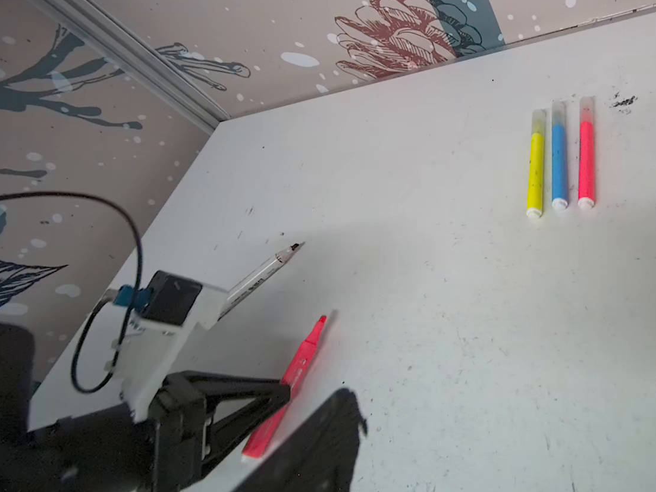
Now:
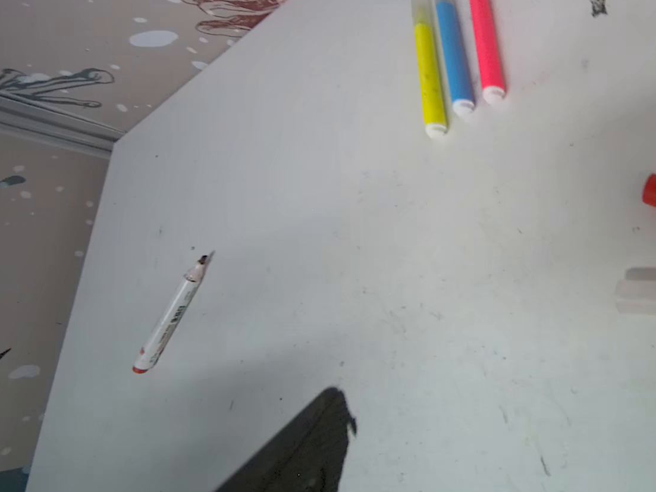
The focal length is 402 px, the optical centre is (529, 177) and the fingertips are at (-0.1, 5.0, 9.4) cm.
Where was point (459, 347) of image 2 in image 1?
[518, 381]
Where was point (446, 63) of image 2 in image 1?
[551, 168]
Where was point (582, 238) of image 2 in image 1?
[635, 327]
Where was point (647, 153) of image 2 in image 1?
out of view
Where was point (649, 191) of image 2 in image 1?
out of view
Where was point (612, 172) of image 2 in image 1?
out of view
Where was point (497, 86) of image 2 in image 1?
[590, 199]
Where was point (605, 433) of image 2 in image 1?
[628, 475]
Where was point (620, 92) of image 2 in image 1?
out of view
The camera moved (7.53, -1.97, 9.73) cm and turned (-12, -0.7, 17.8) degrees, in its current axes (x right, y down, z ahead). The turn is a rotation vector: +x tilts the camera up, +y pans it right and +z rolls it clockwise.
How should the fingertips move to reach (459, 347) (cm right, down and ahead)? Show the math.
In image 1: (518, 381)
Lens distortion: small
Without the rotation = (518, 381) rotated by (12, 0.7, -17.8) degrees = (569, 279)
Shift in x = 569 - 459 = 110 px
Pixels from centre = 569 - 529 = 40 px
Depth = (focal length · move right - pixels from centre · move ahead) / shift = (402 · 7.53 - 40 · 9.73) / 110 = (3027.06 - 389.2) / 110 = 2637.86 / 110 = 24.0 cm
Right of the camera ≈ -4.2 cm
Down from the camera ≈ 9.5 cm
From the fingertips = (right, down, depth) - fingertips = (-4.2, 9.5, 24.0) - (-0.1, 5.0, 9.4) = (-4.1, 4.5, 14.6) cm
Would closing now pinch that exact spot? no
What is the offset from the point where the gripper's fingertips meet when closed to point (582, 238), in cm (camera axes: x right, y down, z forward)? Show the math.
In image 1: (635, 327)
Lens distortion: small
Without the rotation = (635, 327) rotated by (12, 0.7, -17.8) degrees = (662, 201)
Shift in x = 662 - 582 = 80 px
Pixels from centre = 662 - 529 = 133 px
Depth = (focal length · move right - pixels from centre · move ahead) / shift = (402 · 7.53 - 133 · 9.73) / 80 = (3027.06 - 1294.09) / 80 = 1732.97 / 80 = 21.7 cm
Right of the camera ≈ 2.9 cm
Down from the camera ≈ 3.1 cm
From the fingertips = (right, down, depth) - fingertips = (2.9, 3.1, 21.7) - (-0.1, 5.0, 9.4) = (3.0, -1.9, 12.3) cm
Would closing now pinch that exact spot? no
